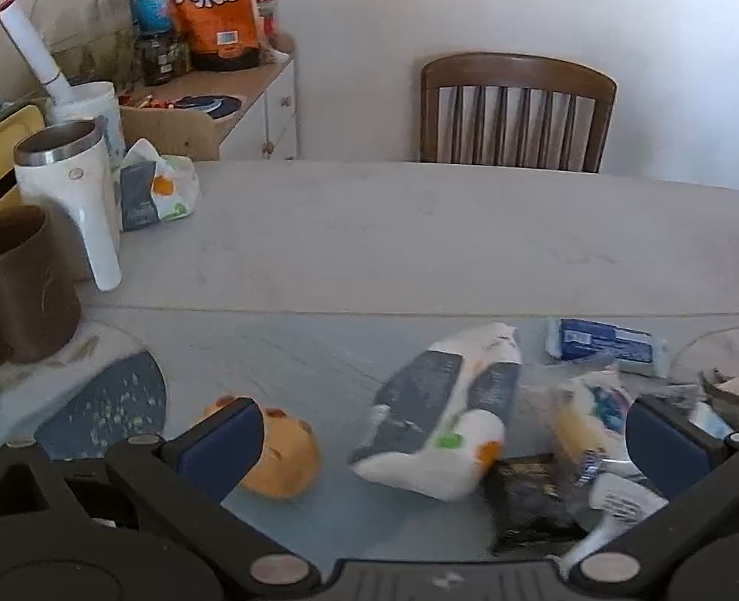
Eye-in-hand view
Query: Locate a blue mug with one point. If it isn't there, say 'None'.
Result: None
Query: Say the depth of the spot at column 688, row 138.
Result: around 126.5 cm
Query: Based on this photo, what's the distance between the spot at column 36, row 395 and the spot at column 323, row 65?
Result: around 106.6 cm
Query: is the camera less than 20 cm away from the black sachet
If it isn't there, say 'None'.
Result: nope
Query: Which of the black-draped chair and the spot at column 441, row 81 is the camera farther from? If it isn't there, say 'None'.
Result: None
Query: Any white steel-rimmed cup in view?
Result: yep
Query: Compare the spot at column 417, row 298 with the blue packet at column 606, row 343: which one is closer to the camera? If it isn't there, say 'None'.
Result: the blue packet at column 606, row 343
